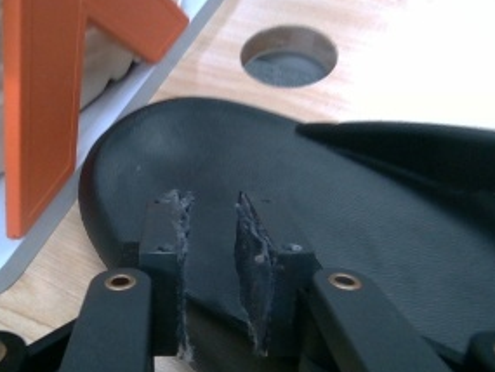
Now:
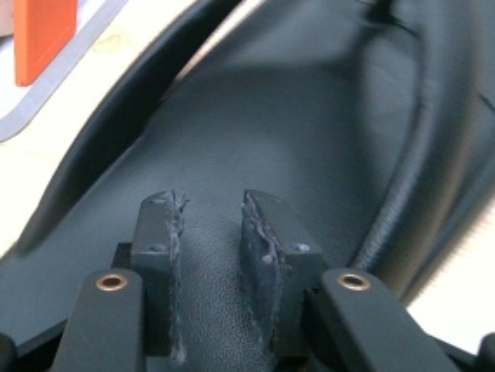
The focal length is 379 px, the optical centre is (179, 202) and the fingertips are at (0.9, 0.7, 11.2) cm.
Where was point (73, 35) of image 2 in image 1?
[71, 174]
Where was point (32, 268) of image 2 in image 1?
out of view
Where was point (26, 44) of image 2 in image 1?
[19, 195]
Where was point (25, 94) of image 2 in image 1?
[17, 247]
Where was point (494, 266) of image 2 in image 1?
out of view
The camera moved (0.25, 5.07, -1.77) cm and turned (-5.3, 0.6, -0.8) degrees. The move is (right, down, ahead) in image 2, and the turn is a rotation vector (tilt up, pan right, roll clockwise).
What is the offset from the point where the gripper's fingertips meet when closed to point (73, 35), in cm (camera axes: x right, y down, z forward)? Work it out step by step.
Match in image 1: (71, 174)
Lens distortion: small
Corrected for the turn = (71, 174) rotated by (5.3, -0.6, 0.8) degrees = (66, 137)
Parallax in y = 137 − 35 = 102 px
Pixels from centre = 137 − 202 = -65 px
Depth = (focal length × move down − pixels from centre × move ahead) ÷ parallax = (379 × 5.07 − (-65) × (-1.77)) ÷ 102 = (1921.53 − 115.05) ÷ 102 = 1806.48 ÷ 102 = 17.7 cm
Right of the camera = (x − centre x) × depth ÷ focal length = (73 − 179) × 17.7 ÷ 379 = -5.0 cm
Down from the camera = (y − centre y) × depth ÷ focal length = (35 − 202) × 17.7 ÷ 379 = -7.8 cm
From the fingertips = (right, down, depth) − fingertips = (-5.0, -7.8, 17.7) − (0.9, 0.7, 11.2) = (-5.9, -8.5, 6.5) cm
Is that point where the fingertips would close? no
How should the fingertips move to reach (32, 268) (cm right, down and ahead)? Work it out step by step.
Match in image 1: out of view, so can't triangulate
Estimated depth ≈ 12.6 cm
Right of the camera = (x − centre x) × depth ÷ focal length = (32 − 179) × 12.6 ÷ 379 = -4.9 cm
Down from the camera = (y − centre y) × depth ÷ focal length = (268 − 202) × 12.6 ÷ 379 = 2.2 cm
From the fingertips = (right, down, depth) − fingertips = (-4.9, 2.2, 12.6) − (0.9, 0.7, 11.2) = (-5.8, 1.5, 1.4) cm
Is that point where the fingertips would close? no
